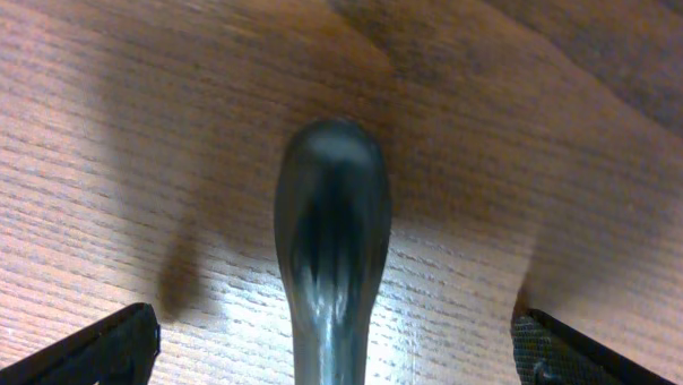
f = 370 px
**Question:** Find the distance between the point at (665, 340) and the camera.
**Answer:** 98 mm

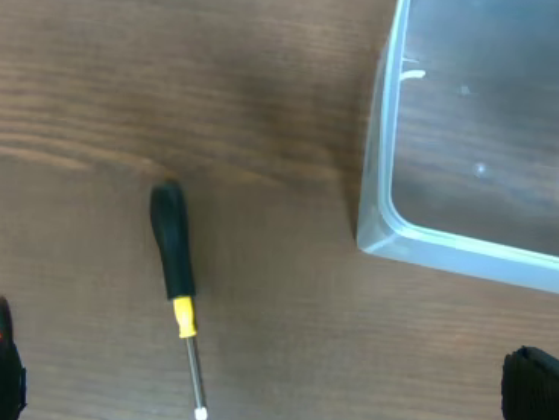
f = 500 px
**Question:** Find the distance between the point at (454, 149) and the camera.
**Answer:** 368 mm

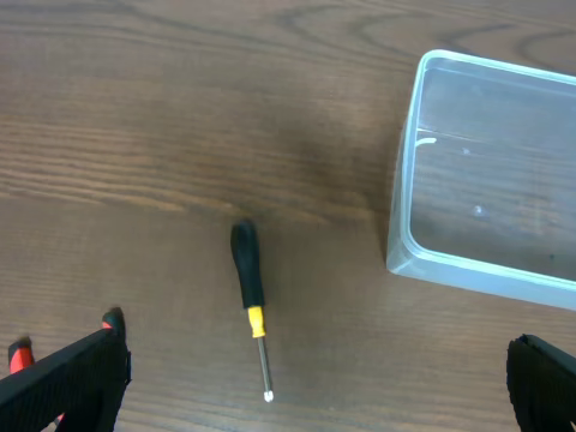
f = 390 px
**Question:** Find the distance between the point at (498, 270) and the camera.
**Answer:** 249 mm

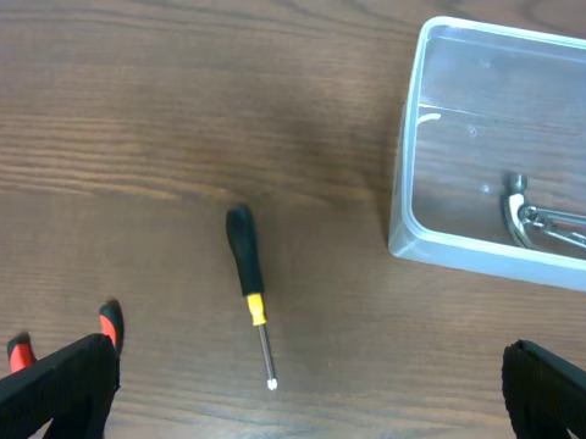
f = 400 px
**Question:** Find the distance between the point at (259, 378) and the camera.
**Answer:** 311 mm

